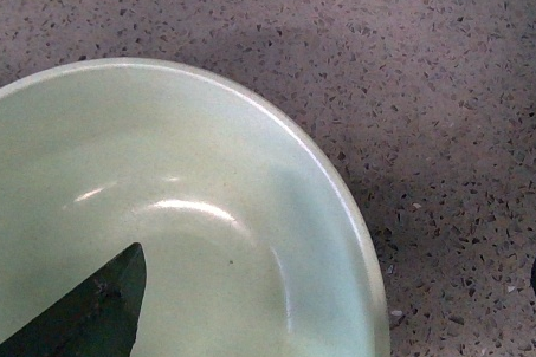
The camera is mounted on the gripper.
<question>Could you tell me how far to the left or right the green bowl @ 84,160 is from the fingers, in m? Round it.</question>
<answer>0.07 left</answer>
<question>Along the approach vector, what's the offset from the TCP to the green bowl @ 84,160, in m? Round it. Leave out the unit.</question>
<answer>0.05</answer>
